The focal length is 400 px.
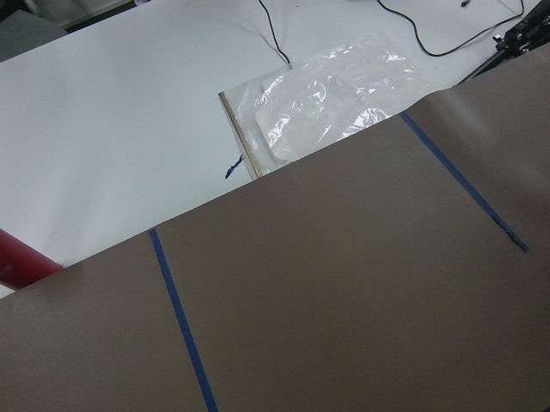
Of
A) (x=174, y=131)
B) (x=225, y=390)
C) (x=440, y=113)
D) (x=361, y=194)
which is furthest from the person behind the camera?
(x=174, y=131)

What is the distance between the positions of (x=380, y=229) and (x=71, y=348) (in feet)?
1.364

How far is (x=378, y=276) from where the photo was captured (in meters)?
0.486

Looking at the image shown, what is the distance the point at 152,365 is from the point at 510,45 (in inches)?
31.28

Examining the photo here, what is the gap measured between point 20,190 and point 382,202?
26.30 inches

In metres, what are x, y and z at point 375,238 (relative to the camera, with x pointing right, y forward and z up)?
(0.127, 0.511, -0.038)

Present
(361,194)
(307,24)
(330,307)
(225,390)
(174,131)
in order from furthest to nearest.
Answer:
(307,24) > (174,131) > (361,194) > (330,307) > (225,390)

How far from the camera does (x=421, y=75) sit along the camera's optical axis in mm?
776

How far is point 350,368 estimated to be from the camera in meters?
0.441

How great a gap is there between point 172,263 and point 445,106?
45.5 centimetres

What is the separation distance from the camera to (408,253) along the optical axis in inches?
19.49

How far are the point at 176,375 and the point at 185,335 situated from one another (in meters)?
0.046

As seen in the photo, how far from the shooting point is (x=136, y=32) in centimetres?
95.0

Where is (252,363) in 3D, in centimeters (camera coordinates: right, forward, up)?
(-2.7, 45.8, -17.8)

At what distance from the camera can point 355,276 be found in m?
0.490

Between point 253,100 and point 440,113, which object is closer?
point 440,113

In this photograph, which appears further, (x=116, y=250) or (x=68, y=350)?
(x=116, y=250)

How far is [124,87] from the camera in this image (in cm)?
86.3

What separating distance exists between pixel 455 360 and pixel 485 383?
3.4 cm

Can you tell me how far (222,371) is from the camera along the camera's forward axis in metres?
0.458

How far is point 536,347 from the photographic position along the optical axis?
42.5cm

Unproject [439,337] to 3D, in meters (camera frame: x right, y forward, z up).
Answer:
(0.182, 0.443, -0.144)
